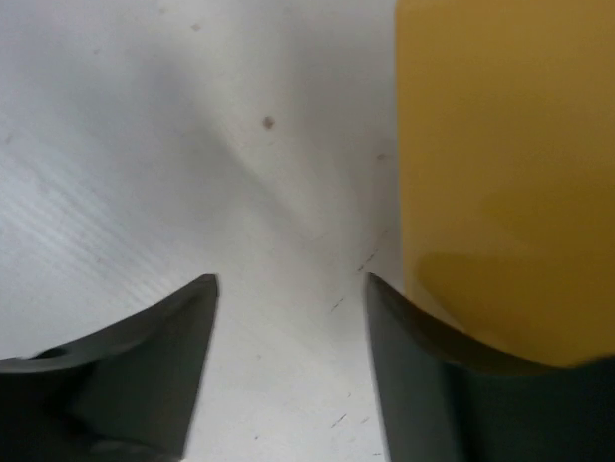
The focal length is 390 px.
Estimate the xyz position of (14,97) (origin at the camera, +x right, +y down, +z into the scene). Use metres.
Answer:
(-0.126, -0.057, 0.167)

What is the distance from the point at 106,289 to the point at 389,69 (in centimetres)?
19.8

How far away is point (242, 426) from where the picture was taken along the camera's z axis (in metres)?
0.269

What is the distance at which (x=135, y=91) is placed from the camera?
0.183m

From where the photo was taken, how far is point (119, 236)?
20.0 centimetres

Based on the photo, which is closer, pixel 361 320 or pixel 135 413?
pixel 135 413

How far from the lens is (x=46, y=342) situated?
204 mm

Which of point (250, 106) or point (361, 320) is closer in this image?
point (250, 106)

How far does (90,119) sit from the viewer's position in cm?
18.0

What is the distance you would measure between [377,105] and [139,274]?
0.164m

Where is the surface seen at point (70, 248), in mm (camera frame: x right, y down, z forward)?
(-119, 9, 194)

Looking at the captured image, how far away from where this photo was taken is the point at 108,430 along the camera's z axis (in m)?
0.068

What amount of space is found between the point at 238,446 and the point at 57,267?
17.4 centimetres

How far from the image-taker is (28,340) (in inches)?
7.89

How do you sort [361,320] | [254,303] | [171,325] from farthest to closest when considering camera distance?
1. [361,320]
2. [254,303]
3. [171,325]

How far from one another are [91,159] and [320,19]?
13.3 centimetres

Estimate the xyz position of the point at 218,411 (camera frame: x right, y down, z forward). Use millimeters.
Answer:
(-59, 121, 257)

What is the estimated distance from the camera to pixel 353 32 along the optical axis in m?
0.209

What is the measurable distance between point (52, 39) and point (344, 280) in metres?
0.199

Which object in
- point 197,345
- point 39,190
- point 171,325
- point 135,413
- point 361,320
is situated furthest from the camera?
point 361,320

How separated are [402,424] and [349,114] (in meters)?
0.172

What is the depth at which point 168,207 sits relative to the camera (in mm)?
205

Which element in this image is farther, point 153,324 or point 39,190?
point 39,190
